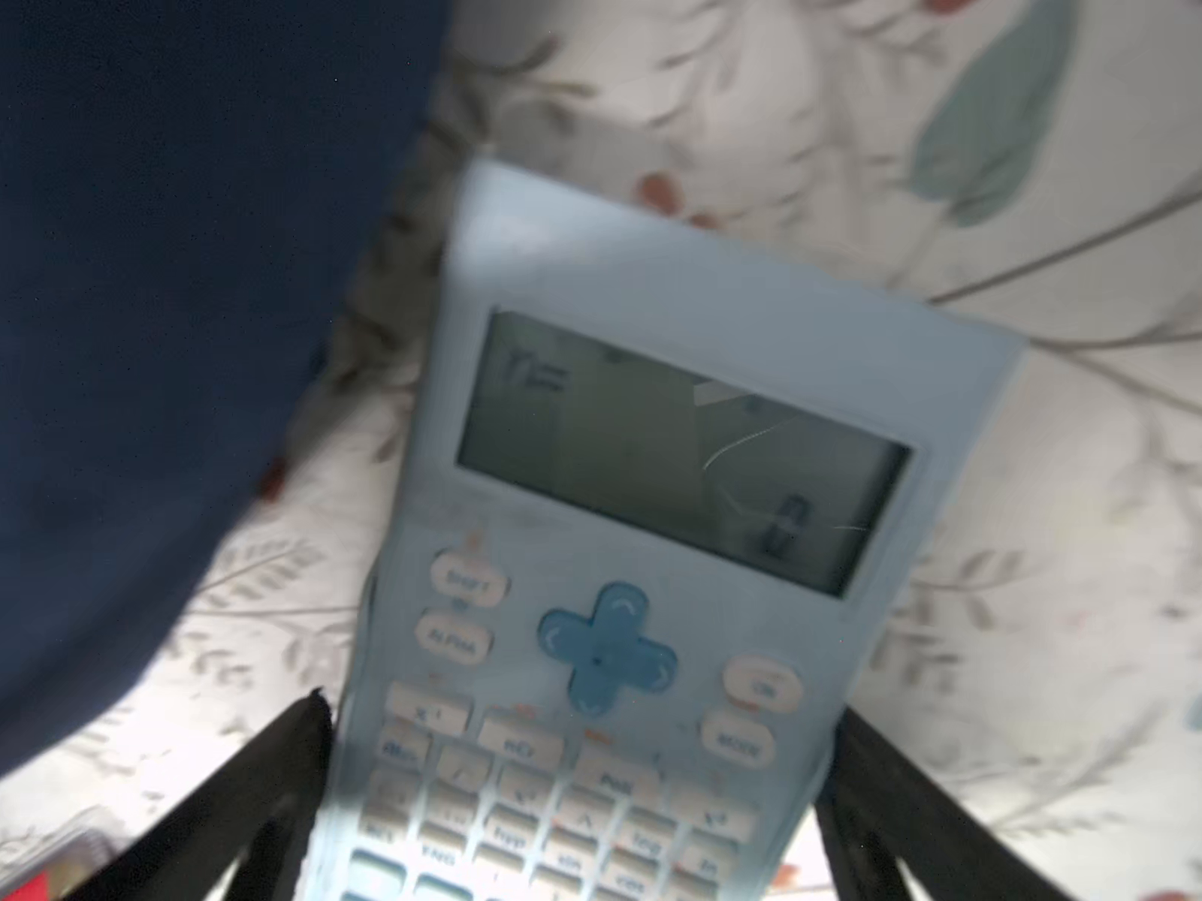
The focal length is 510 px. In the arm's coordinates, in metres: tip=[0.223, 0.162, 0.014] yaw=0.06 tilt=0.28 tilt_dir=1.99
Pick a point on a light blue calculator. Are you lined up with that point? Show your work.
Light blue calculator: pixel (618, 546)
Spot straight below the gripper: (566, 727)
Offset right in the picture ≈ 0.009 m
Offset up in the picture ≈ 0.039 m
Picture right, in the arm's axes = (cos(yaw), sin(yaw)) = (cos(0.06), sin(0.06)) = (0.998, 0.060)
Picture up, in the arm's axes = (-sin(yaw), cos(yaw)) = (-0.060, 0.998)
Move = offset right × picture right + offset up × picture up = 0.009 × (0.998, 0.060) + 0.039 × (-0.060, 0.998) = (0.007, 0.039) m
Target = tip + move = (0.223, 0.162) + (0.007, 0.039) = (0.230, 0.201) m
Length of the move = √(0.007² + 0.039²) = 0.040 m
Lined up (within 0.02 m)? 0.040 ≥ 0.02, so no
